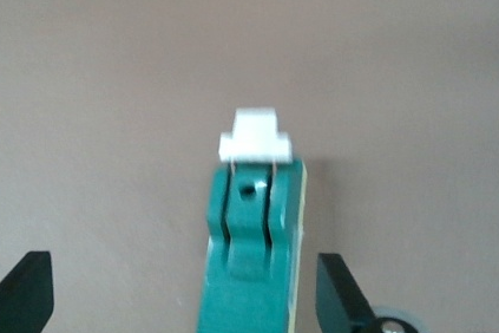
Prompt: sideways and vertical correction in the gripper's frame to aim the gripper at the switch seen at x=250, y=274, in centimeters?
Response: To center the switch seen at x=250, y=274 on the tool axis, the gripper moves 3 centimeters right and 3 centimeters down.

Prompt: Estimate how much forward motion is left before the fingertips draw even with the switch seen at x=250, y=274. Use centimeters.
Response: Looks like 6 centimeters.

